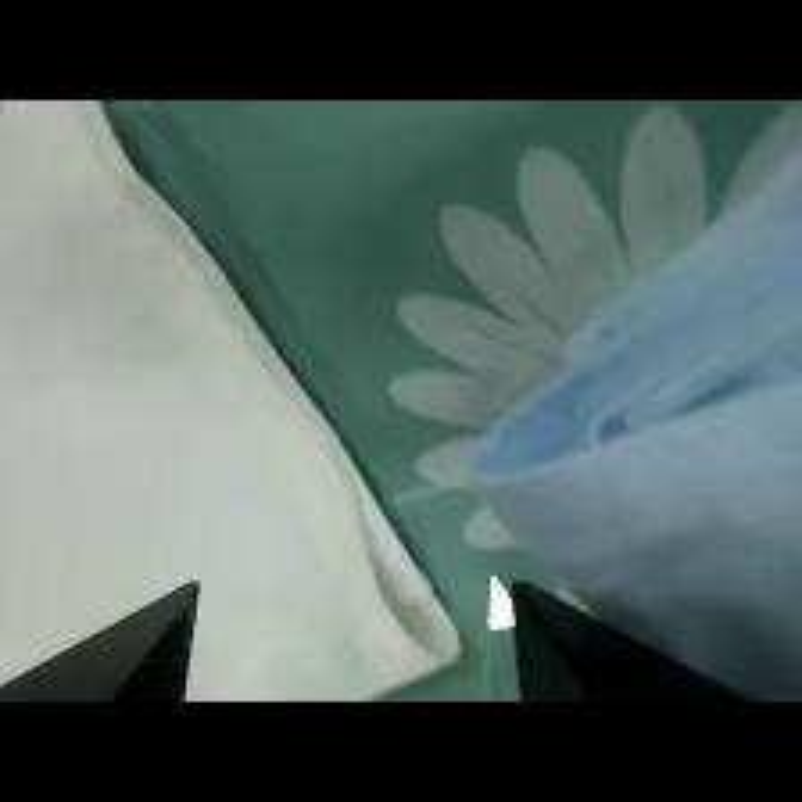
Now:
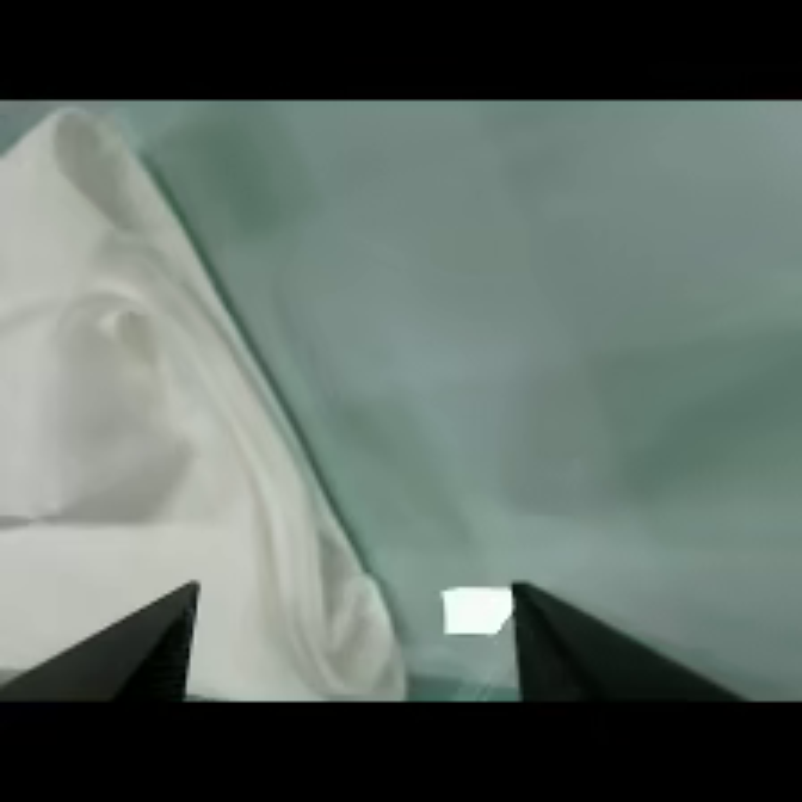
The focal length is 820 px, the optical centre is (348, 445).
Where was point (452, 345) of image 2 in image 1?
out of view
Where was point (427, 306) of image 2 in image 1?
out of view
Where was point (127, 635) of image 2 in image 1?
on the gripper
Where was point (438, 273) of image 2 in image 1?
out of view
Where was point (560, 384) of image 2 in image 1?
out of view
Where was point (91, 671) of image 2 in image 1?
on the gripper
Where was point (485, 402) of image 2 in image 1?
out of view
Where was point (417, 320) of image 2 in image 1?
out of view
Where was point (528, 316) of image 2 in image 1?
out of view
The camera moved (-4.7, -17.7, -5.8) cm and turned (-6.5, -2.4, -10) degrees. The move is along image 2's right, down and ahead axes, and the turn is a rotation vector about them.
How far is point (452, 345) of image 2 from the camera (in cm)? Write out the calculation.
Same point in image 1: out of view, so can't triangulate
Estimated depth ≈ 17.9 cm
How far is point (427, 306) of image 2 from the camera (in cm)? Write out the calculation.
Same point in image 1: out of view, so can't triangulate
Estimated depth ≈ 17.7 cm
